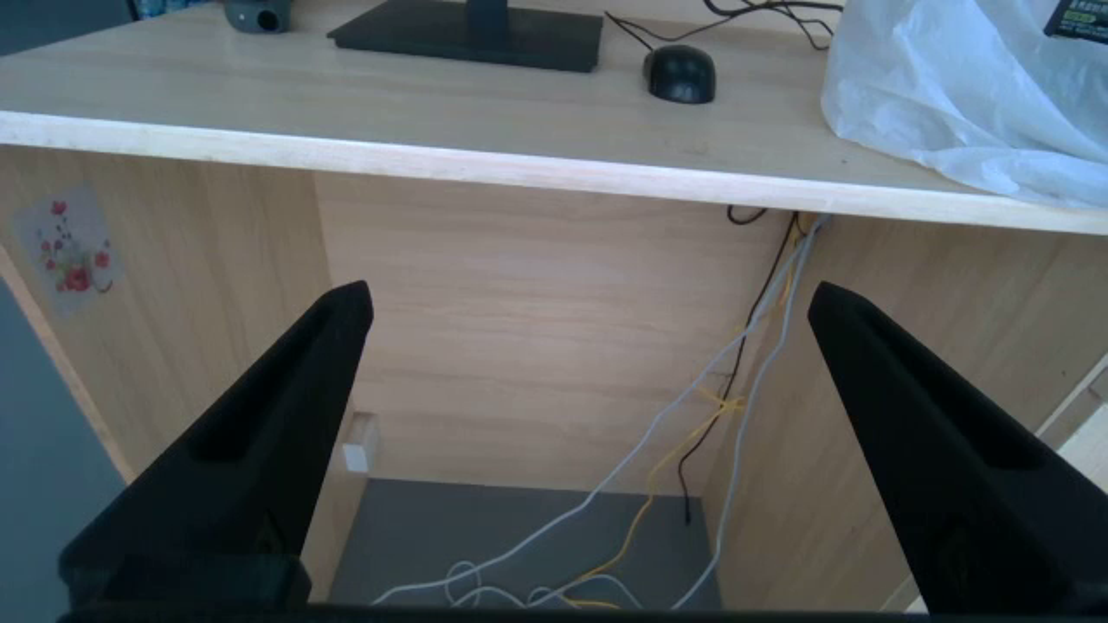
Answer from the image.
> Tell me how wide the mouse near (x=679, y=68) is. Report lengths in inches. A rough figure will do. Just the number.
2
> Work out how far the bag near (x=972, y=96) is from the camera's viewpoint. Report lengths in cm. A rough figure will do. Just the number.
31
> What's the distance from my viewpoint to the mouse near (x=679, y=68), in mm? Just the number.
412
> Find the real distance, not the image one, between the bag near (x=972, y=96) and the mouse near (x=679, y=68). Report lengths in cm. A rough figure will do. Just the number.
18
